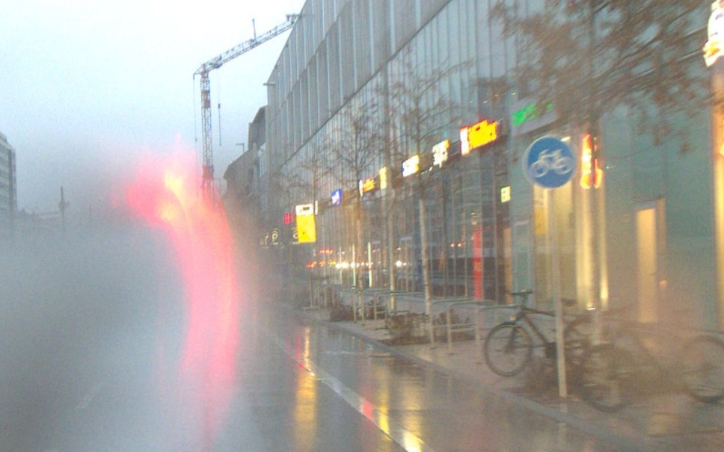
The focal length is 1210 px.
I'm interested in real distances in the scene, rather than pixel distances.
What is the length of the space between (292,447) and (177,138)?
11086 millimetres

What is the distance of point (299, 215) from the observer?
42577 mm

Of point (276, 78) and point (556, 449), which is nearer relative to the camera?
point (556, 449)

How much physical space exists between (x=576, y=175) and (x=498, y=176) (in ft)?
2.87

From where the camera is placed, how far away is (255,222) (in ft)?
139

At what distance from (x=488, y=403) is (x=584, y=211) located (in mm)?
2385

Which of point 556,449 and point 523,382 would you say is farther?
point 523,382

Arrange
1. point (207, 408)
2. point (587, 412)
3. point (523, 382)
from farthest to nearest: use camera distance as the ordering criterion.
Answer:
point (207, 408)
point (523, 382)
point (587, 412)

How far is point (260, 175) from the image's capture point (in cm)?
4250

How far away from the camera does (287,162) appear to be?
1674 inches

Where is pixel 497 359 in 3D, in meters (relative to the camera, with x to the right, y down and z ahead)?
(1.55, 1.47, 14.11)

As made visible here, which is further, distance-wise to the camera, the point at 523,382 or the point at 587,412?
the point at 523,382

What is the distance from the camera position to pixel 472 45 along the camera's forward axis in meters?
14.2

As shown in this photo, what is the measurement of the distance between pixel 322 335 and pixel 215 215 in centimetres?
553

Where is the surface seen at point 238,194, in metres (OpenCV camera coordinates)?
(-4.35, -1.05, 42.36)

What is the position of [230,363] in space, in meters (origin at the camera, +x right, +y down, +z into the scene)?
(-4.60, 4.61, 42.12)

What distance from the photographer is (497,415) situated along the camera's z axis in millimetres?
13967

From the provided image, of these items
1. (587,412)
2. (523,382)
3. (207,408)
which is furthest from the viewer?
(207,408)

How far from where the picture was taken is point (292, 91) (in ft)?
139

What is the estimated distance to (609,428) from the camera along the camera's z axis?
1398 centimetres

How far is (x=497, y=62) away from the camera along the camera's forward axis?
14.2m

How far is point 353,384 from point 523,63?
27556mm

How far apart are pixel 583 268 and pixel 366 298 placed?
2104 cm
